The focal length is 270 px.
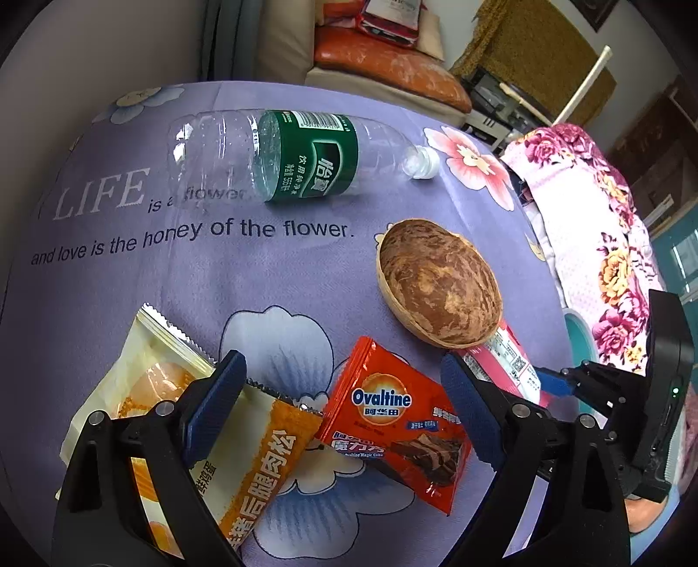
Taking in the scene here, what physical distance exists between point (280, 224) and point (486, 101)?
167.3 centimetres

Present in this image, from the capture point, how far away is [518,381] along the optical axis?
0.557 feet

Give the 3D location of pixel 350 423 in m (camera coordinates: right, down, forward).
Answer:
(0.005, 0.076, 0.132)

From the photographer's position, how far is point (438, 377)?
169 millimetres

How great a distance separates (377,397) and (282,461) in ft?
0.215

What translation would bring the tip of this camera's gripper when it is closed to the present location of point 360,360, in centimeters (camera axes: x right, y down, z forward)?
(1.2, 0.9, 1.9)

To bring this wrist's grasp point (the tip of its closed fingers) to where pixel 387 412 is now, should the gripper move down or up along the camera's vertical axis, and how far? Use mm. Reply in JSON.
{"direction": "down", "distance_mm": 38}

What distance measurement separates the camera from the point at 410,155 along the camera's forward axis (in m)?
0.204

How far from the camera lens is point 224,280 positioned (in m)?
0.154

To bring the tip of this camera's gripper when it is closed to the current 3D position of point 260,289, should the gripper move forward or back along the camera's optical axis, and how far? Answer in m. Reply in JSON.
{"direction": "forward", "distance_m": 0.029}

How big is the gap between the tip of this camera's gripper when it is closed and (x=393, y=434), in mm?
58

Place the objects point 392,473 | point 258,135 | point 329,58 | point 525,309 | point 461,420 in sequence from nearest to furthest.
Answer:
1. point 461,420
2. point 392,473
3. point 258,135
4. point 525,309
5. point 329,58

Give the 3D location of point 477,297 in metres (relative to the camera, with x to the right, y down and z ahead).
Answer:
(0.106, 0.011, 0.190)

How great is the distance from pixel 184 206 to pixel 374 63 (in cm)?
86.1

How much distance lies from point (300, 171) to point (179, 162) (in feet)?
0.241

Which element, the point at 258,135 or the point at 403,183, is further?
the point at 403,183

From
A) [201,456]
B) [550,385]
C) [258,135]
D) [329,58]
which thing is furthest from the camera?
[329,58]

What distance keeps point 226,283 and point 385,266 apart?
0.104 meters

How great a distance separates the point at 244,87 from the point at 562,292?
0.727m

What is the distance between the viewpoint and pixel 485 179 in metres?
0.285

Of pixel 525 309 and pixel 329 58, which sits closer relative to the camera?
pixel 525 309

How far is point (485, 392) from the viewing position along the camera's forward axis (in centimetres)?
7.8

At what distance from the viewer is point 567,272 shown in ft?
1.476

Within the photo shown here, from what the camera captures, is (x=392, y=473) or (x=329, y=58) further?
(x=329, y=58)

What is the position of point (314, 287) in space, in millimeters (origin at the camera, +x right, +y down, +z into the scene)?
(-17, 2, 172)

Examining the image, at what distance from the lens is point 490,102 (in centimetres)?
111.8

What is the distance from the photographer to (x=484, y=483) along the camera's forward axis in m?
0.142
